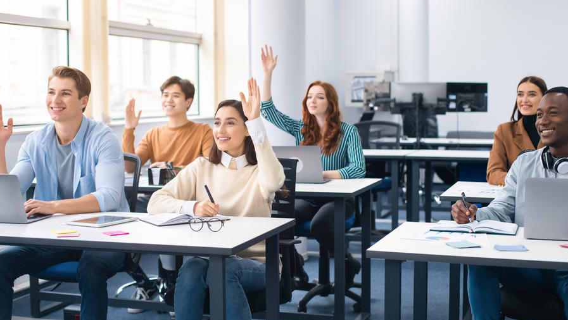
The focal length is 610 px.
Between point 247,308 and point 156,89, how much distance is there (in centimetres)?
405

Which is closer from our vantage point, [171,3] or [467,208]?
[467,208]

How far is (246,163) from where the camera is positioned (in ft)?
8.92

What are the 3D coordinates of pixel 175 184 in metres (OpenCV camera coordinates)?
(-0.48, 0.11, 2.71)

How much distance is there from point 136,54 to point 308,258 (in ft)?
8.09

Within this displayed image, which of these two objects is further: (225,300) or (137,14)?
(137,14)

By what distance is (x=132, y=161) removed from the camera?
10.7 ft

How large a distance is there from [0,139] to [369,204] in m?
2.00

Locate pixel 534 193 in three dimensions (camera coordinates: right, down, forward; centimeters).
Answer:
(82, 11, 199)

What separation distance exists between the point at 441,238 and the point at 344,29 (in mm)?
7192

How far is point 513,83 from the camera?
8271 millimetres

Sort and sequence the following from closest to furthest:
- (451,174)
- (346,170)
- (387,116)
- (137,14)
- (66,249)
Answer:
(66,249) < (346,170) < (137,14) < (451,174) < (387,116)

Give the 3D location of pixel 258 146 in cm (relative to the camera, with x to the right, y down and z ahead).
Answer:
(-11, -6, 254)

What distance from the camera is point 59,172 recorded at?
2.90 metres

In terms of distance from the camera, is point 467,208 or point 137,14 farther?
point 137,14

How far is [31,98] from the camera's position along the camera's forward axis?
14.9ft

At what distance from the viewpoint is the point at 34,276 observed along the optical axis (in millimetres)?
2792

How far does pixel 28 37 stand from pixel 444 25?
231 inches

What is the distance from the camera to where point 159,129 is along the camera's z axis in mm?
4400

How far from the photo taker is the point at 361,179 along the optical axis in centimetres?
386

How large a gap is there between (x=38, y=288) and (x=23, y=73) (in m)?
1.72

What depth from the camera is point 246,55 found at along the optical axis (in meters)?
6.46

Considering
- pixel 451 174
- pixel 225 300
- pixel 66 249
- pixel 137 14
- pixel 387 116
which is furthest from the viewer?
pixel 387 116
